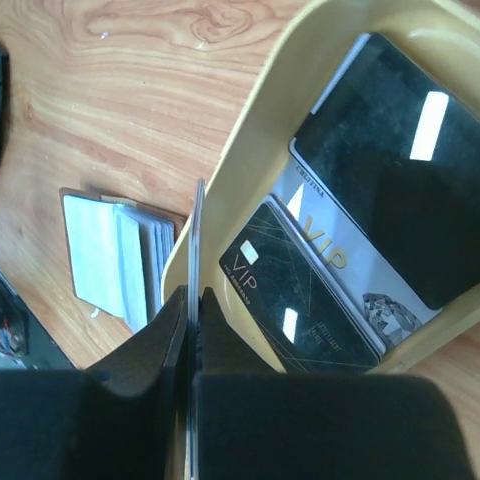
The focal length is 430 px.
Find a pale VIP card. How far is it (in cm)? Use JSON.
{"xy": [392, 307], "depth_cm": 16.6}
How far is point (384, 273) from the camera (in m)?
0.166
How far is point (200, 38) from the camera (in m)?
0.229
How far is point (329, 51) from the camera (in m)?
0.152
